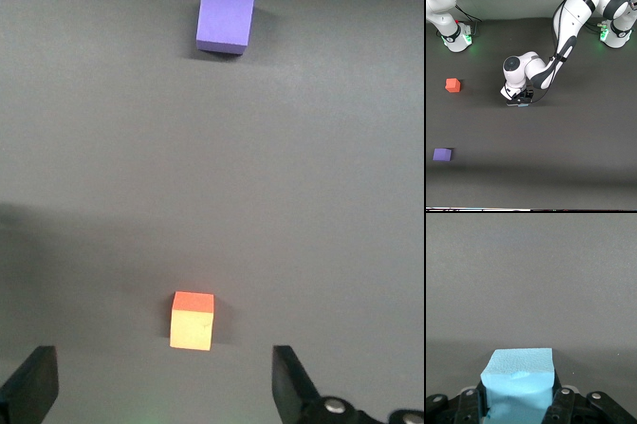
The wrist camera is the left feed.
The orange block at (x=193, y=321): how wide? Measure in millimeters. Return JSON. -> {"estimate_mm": 60}
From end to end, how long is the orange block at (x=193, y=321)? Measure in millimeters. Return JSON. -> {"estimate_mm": 84}
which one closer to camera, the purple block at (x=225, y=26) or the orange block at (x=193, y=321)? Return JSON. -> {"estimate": "purple block"}
